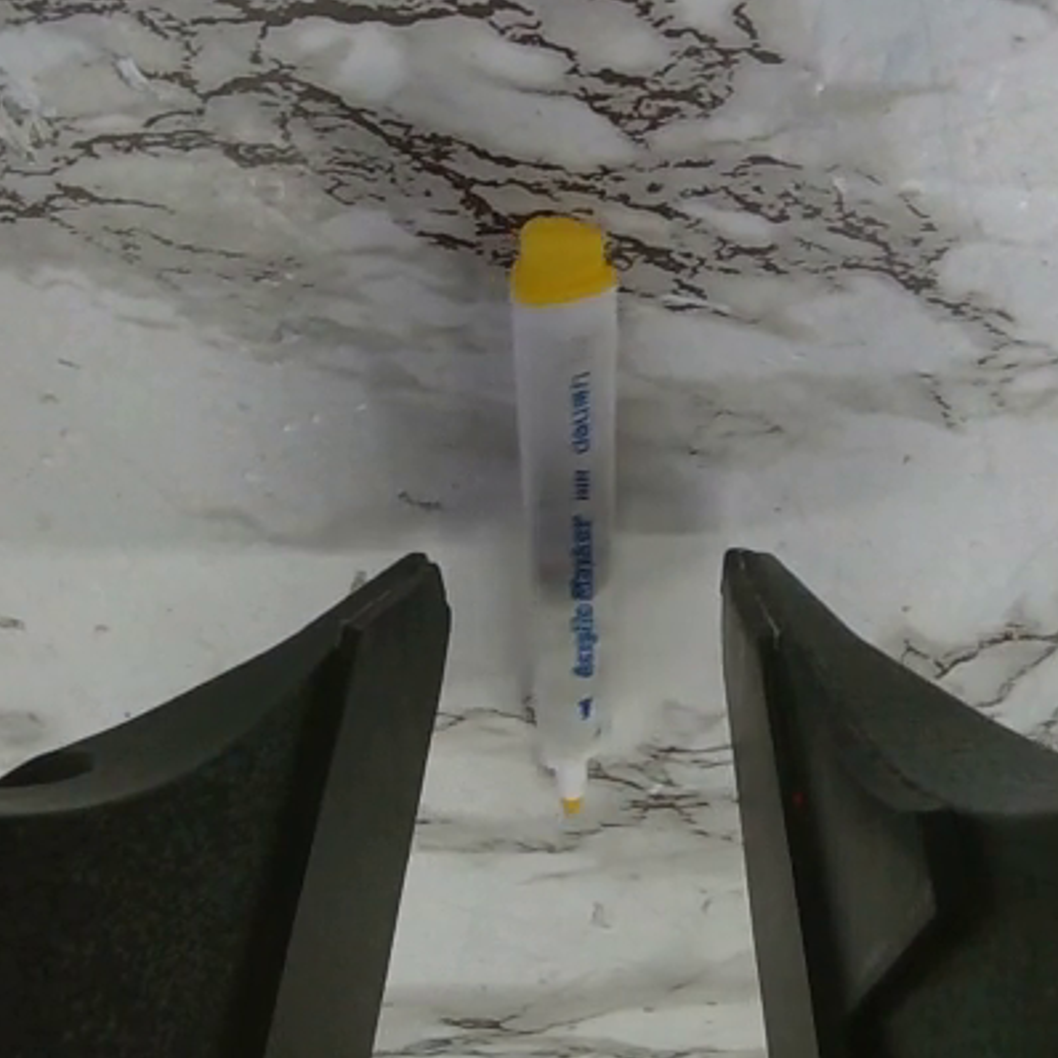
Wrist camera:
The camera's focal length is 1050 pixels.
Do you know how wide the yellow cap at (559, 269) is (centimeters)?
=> 1.1 cm.
